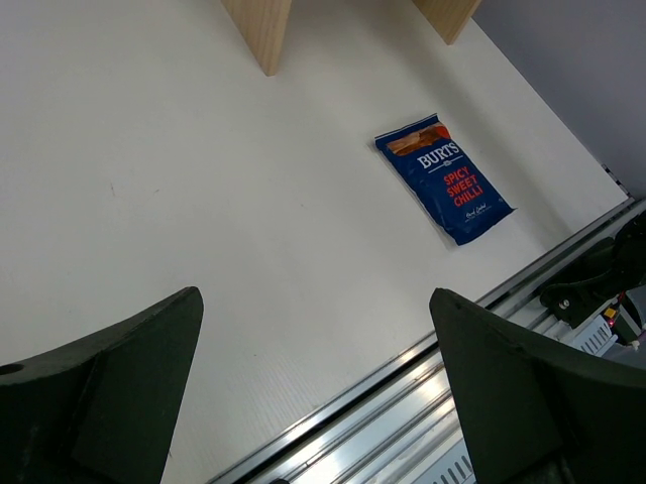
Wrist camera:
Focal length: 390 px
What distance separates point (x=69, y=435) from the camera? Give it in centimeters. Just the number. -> 7.0
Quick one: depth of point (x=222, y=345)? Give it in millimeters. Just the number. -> 400
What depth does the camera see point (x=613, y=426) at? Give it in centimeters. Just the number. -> 5.8
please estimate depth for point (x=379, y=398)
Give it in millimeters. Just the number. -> 423
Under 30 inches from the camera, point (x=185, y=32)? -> yes
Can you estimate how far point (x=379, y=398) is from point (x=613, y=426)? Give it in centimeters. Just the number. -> 39.0
